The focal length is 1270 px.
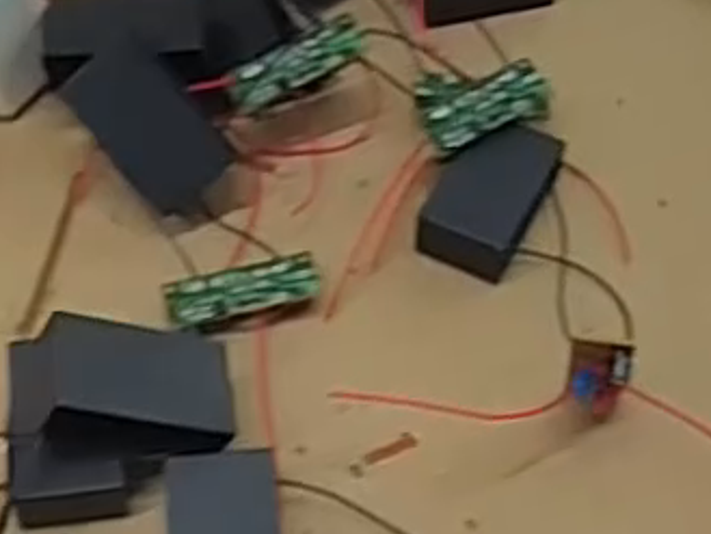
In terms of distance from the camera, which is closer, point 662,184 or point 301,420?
point 301,420

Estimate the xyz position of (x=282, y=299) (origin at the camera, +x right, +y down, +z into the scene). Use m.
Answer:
(-0.021, 0.009, 0.359)

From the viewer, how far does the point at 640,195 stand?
1.321ft

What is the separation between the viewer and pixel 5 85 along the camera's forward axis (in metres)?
0.400

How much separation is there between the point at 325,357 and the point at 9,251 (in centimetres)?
10.1

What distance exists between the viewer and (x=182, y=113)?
1.236 ft

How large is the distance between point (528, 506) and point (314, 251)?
0.326 feet

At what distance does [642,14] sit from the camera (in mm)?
439

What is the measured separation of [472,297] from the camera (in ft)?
1.234

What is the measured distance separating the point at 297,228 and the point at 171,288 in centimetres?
4.5

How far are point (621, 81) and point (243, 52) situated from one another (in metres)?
0.129

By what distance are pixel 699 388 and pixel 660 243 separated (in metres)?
0.049

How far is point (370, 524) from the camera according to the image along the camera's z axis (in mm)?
328

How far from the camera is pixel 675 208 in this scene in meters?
0.395

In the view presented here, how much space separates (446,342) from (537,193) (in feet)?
0.169

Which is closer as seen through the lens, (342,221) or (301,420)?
(301,420)

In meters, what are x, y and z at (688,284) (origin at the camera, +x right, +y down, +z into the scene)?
(0.098, 0.005, 0.376)

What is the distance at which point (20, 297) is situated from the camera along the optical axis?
1.213ft

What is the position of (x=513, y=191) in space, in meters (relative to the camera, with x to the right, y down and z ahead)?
(0.047, -0.022, 0.376)

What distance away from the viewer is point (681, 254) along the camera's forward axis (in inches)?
15.11
